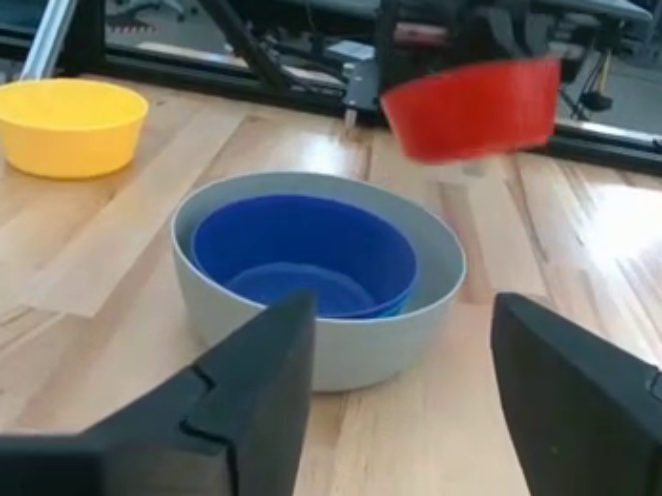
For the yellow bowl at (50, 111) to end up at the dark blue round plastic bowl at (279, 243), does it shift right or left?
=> right
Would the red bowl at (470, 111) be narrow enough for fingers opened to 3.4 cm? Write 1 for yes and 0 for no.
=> 0
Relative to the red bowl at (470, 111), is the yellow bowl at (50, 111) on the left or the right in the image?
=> left
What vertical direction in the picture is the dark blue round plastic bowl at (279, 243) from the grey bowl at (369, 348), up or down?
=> up
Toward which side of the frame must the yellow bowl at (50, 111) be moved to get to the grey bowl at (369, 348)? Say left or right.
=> right
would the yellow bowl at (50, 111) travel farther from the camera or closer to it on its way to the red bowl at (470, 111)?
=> closer
